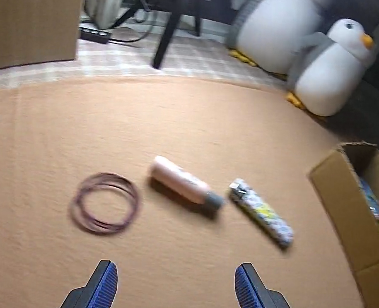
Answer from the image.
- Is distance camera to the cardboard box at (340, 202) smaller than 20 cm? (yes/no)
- no
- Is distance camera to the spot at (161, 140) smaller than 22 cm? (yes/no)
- no
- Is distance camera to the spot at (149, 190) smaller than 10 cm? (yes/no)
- no
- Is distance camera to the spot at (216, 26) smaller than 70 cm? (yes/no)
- yes
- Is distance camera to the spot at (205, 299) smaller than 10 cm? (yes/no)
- no
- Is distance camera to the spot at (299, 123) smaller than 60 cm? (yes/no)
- yes
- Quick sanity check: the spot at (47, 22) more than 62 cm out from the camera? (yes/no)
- no
